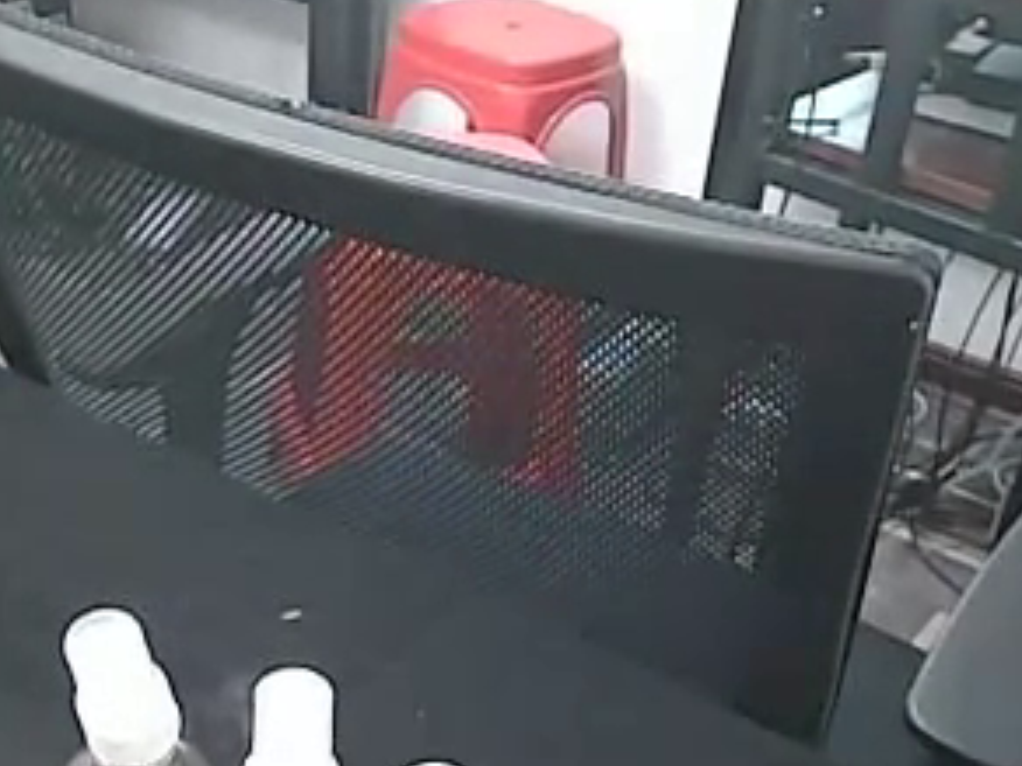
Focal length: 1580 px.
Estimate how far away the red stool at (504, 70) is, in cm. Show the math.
Physical size: about 28.4 cm
Edge pixels: (394, 43), (625, 101)
Size in pixels = sqrt((625 - 394)^2 + (101 - 43)^2) = 238 px
Depth = focal length * physical size / size in pixels = 1580 * 28.4 / 238 = 188.5 cm
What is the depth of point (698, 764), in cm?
51.8
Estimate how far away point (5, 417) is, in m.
0.661
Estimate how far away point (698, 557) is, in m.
0.516
